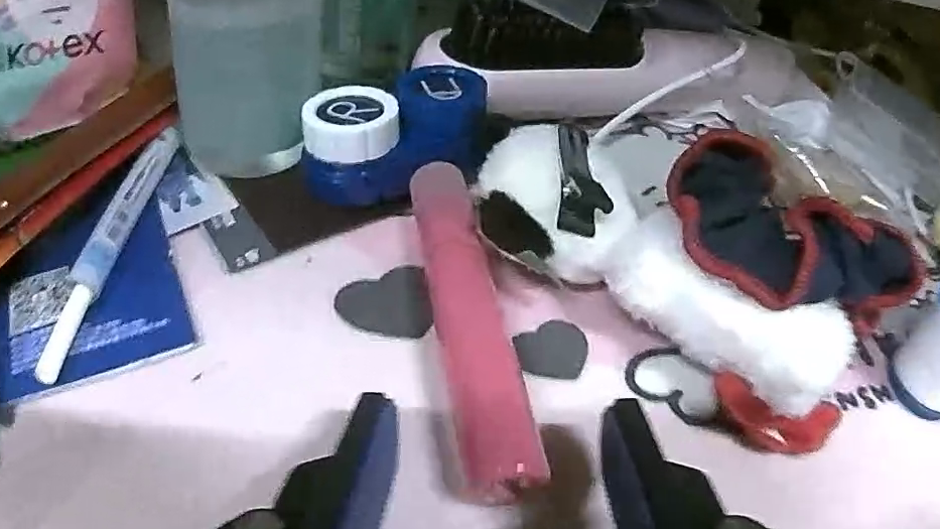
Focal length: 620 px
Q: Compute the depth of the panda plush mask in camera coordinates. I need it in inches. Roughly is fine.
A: about 6 inches
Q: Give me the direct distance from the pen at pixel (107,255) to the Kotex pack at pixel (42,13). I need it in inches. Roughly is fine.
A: about 4 inches
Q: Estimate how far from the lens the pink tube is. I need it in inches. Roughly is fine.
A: about 5 inches
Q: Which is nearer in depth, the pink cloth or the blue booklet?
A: the pink cloth
